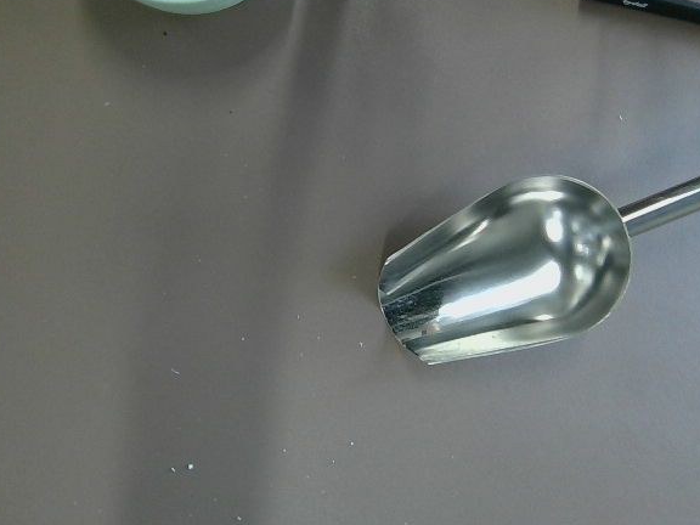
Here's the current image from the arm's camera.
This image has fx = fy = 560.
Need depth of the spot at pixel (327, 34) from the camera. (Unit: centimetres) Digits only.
36.2
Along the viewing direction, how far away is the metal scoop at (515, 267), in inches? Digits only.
13.5
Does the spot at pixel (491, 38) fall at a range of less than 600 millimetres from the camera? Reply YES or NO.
YES.
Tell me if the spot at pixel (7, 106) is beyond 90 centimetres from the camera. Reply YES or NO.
NO.
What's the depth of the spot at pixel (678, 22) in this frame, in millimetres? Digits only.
367
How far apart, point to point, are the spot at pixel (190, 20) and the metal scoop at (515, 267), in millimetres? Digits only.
260
